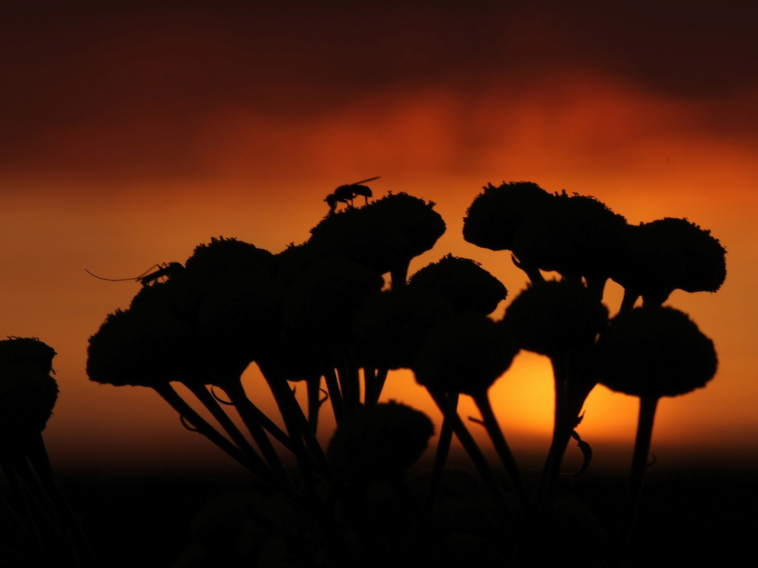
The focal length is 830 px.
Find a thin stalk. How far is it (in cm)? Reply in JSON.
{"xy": [637, 470], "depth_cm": 6.2}
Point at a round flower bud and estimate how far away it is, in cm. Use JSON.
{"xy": [654, 354], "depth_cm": 5.7}
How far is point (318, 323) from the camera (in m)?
0.069
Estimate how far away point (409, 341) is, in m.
0.064
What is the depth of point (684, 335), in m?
0.057
